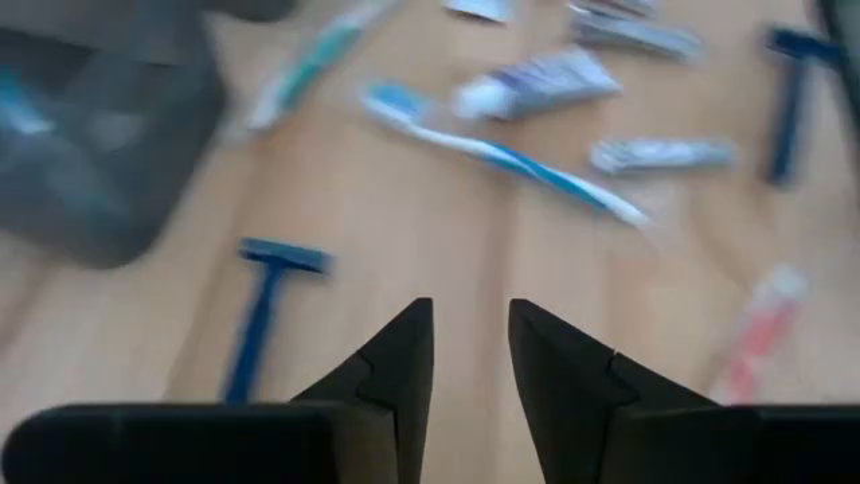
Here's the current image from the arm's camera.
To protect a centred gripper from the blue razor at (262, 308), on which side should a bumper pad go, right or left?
left
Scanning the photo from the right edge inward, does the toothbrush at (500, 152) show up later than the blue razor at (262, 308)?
no
